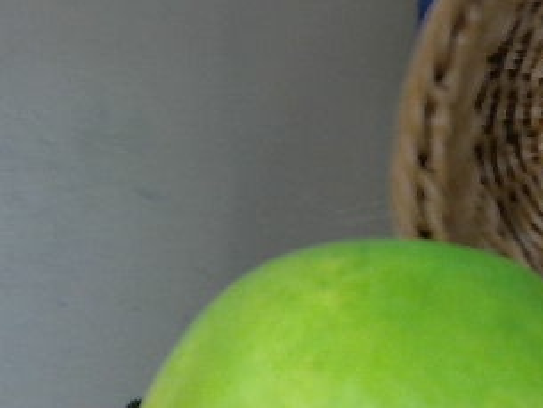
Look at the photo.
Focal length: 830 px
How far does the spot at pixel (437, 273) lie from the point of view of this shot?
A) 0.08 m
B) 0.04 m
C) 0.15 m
C
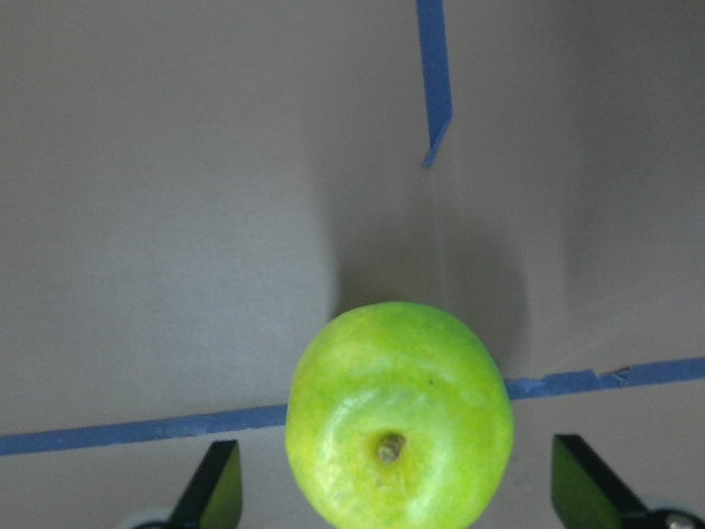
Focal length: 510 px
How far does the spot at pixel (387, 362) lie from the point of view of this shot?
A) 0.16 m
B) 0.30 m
A
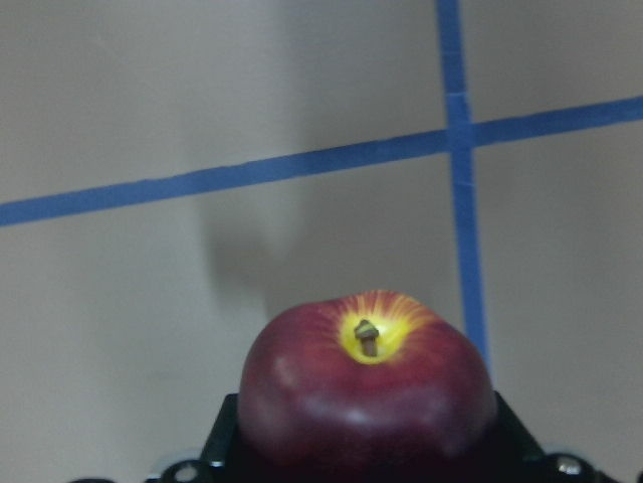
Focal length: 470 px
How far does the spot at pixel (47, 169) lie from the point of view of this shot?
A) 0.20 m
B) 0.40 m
A
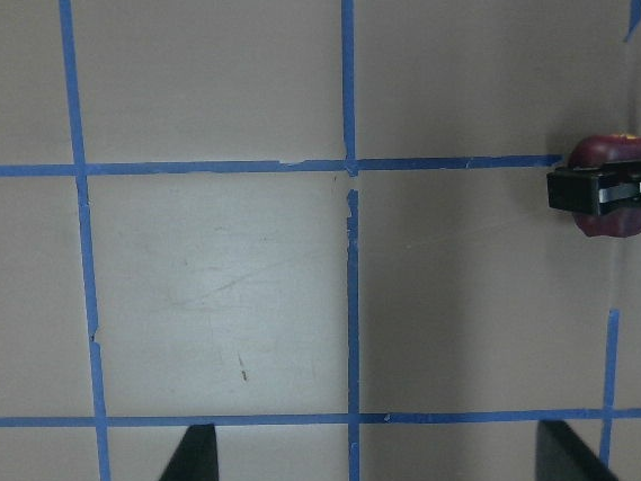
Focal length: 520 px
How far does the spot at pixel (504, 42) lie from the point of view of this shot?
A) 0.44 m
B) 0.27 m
A
